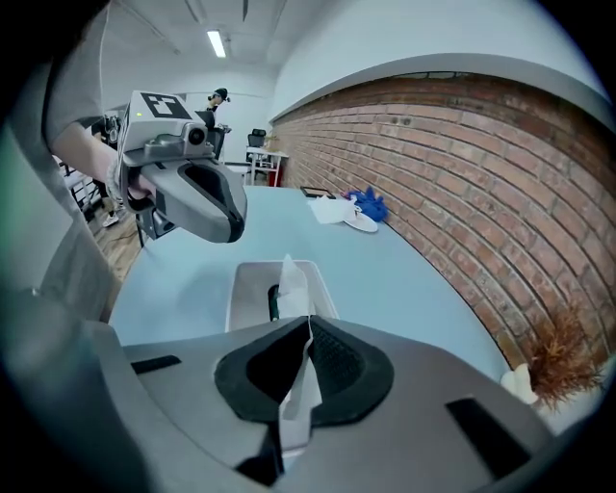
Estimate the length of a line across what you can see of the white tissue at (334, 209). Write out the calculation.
True size ~ 15.6 cm
Endpoints: (312, 209), (354, 209)
Size in pixels = 354 - 312 = 42 px
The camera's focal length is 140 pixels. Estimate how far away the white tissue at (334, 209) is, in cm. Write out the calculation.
Depth = focal length * true size / size in pixels = 140 * 15.6 / 42 = 52.0 cm
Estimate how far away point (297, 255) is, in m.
0.325
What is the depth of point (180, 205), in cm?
8.7
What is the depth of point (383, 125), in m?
0.545
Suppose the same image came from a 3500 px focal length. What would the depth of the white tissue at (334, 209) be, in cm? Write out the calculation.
Depth = focal length * true size / size in pixels = 3500 * 15.6 / 42 = 1300.0 cm
